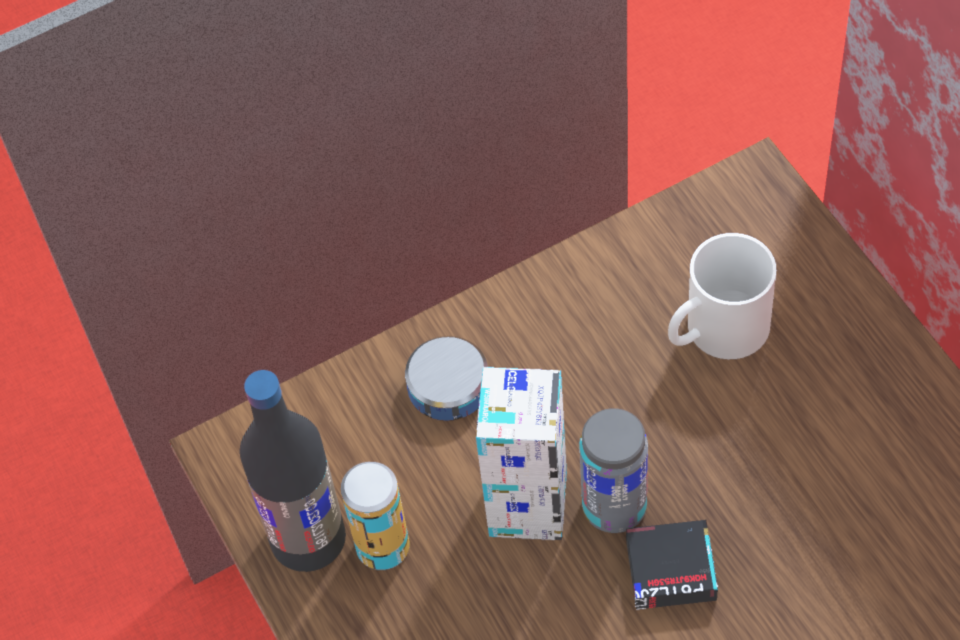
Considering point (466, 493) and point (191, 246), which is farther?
point (191, 246)

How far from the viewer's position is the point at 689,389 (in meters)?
2.107

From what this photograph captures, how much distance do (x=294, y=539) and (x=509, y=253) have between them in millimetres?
918

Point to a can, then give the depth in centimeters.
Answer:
(375, 515), 191.7 centimeters

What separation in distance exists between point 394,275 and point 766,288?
2.520 feet

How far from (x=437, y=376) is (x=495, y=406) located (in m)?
0.226

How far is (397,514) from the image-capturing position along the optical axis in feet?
6.384

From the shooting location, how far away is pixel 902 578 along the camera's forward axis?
198.2cm

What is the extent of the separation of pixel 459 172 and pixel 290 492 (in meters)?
0.805

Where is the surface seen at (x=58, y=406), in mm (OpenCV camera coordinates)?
(-662, 136, 3235)

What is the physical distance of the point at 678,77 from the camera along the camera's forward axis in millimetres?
3502

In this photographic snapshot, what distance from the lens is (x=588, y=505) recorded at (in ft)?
6.555

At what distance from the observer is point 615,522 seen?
200.0cm

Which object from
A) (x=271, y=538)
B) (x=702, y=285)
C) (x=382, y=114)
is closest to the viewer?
(x=271, y=538)

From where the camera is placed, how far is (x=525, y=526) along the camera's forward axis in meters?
2.006

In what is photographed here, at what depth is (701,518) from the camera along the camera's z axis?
79.87 inches

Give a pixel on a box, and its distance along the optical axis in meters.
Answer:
(522,452), 1.876 meters

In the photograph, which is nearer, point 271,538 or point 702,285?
point 271,538

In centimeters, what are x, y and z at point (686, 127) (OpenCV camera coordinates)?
(34.5, -32.2, 344.5)
